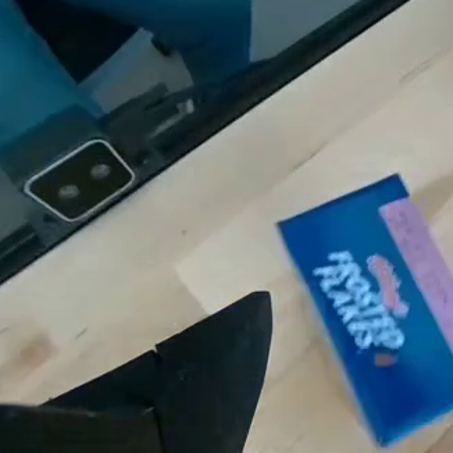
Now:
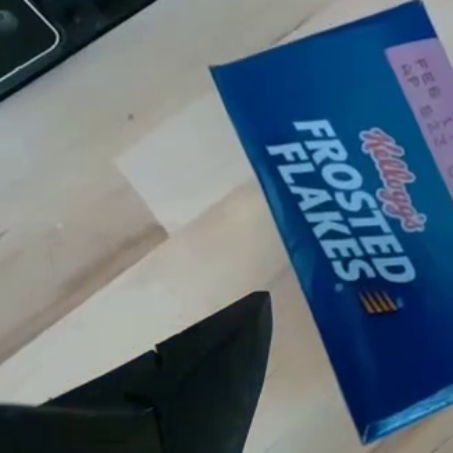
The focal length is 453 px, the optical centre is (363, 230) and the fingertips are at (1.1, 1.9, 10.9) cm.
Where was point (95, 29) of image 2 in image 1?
[159, 166]
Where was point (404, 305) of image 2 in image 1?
[397, 361]
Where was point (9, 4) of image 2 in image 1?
[105, 159]
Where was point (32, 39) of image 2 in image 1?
[116, 180]
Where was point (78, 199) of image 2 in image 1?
[145, 299]
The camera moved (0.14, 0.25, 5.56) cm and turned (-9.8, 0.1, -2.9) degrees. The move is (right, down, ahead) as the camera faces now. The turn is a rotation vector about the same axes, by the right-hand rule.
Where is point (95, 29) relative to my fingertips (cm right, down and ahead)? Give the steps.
In image 1: (159, 166)
Lens distortion: small
Without the rotation = (159, 166) rotated by (9.8, -0.1, 2.9) degrees = (155, 73)
Disparity in x = 155 − 95 = 60 px
Pixels from centre = 155 − 363 = -208 px
Depth = (focal length × move right − pixels from centre × move ahead) / disparity = (453 × 0.14 − (-208) × 5.56) / 60 = (63.42 − (-1156.48)) / 60 = 1219.9 / 60 = 20.3 cm
Right of the camera ≈ -12.2 cm
Down from the camera ≈ -9.1 cm
From the fingertips = (right, down, depth) − fingertips = (-12.2, -9.1, 20.3) − (1.1, 1.9, 10.9) = (-13.3, -11.0, 9.4) cm
Between the fingers? no
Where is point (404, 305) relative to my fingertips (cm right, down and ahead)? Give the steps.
In image 1: (397, 361)
Lens distortion: small
Without the rotation = (397, 361) rotated by (9.8, -0.1, 2.9) degrees = (391, 282)
Disparity in y = 282 − 305 = -23 px
Pixels from centre = 282 − 230 = 52 px
Depth = (focal length × move down − pixels from centre × move ahead) / disparity = (453 × 0.25 − 52 × 5.56) / (-23) = (113.25 − 289.12) / (-23) = -175.87 / (-23) = 7.6 cm
Right of the camera = (x − centre x) × depth / focal length = (404 − 363) × 7.6 / 453 = 0.7 cm
Down from the camera = (y − centre y) × depth / focal length = (305 − 230) × 7.6 / 453 = 1.3 cm
From the fingertips = (right, down, depth) − fingertips = (0.7, 1.3, 7.6) − (1.1, 1.9, 10.9) = (-0.4, -0.6, -3.3) cm
Between the fingers? maybe
